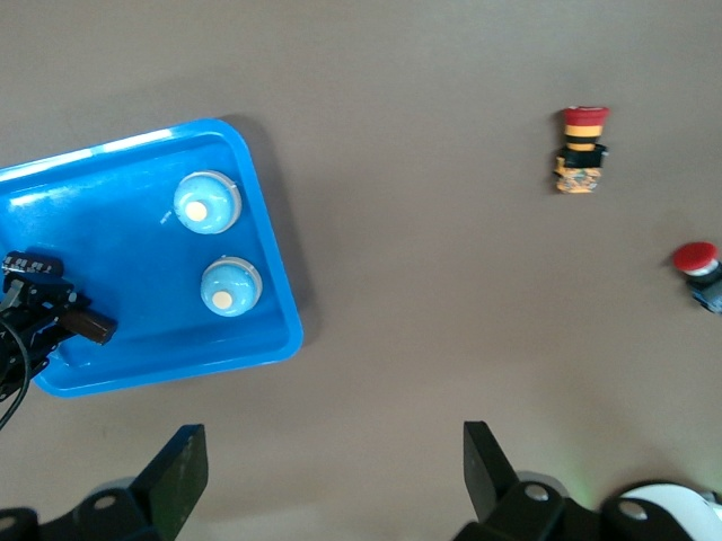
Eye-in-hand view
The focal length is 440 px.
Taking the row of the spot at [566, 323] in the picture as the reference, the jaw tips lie below it.
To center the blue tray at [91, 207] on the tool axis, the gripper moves 27.4 cm left and 9.3 cm up.
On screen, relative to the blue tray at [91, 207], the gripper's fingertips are lower.
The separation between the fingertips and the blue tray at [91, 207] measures 42.4 cm.
